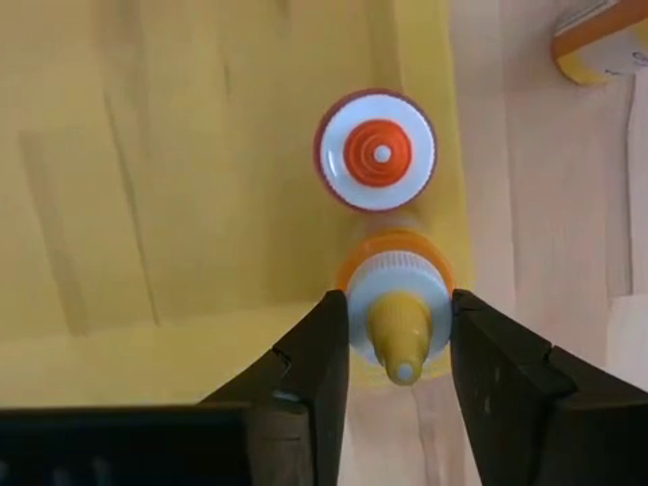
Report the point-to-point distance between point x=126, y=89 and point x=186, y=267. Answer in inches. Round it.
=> 3 inches.
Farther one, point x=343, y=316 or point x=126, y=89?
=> Point x=126, y=89.
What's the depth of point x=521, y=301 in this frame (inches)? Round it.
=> 8 inches.
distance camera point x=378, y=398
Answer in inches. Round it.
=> 9 inches.
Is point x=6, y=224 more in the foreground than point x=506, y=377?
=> No.
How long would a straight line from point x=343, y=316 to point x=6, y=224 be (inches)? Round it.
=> 8 inches.
